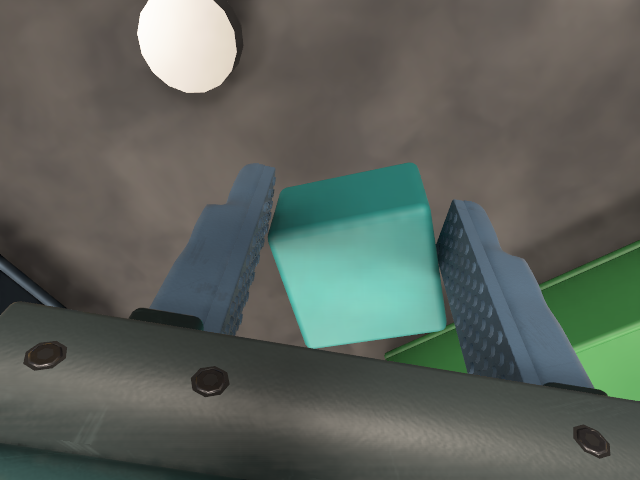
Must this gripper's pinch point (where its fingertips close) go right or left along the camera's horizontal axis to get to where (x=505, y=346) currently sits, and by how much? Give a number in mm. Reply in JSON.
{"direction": "right", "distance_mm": 26}

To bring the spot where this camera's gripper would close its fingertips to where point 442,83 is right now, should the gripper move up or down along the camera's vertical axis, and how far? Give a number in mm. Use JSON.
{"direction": "up", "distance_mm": 58}

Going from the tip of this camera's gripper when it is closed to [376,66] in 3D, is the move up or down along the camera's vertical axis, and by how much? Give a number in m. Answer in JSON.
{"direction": "up", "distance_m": 0.065}

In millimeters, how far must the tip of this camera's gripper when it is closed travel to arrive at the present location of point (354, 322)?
38

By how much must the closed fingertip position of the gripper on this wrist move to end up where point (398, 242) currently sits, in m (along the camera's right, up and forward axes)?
(0.011, -0.011, -0.014)

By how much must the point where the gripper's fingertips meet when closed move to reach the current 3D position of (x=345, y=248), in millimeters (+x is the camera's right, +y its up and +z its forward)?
(-5, -13, -11)

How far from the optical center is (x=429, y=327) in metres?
0.155

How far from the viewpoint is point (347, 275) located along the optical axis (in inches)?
5.74

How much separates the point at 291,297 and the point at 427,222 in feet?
0.165

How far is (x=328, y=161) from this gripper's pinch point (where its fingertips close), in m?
0.079

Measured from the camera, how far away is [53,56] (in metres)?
0.206

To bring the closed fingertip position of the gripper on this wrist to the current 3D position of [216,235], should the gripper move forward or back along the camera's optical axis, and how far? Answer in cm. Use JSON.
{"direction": "back", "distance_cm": 4.4}

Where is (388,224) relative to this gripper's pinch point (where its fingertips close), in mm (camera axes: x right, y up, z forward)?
(7, -6, -17)

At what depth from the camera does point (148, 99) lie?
214 millimetres

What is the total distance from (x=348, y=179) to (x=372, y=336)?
5.4 centimetres

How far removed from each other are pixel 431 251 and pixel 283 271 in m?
0.046

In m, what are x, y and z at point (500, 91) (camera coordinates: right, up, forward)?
(0.079, 0.065, 0.203)

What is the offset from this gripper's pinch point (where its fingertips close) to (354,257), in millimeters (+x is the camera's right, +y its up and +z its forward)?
(-2, -15, -10)

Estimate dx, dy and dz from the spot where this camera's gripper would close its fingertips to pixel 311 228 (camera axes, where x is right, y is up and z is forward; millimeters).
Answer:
(-15, -7, -13)

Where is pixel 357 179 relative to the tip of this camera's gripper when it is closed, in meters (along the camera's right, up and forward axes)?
(0.000, 0.010, 0.006)
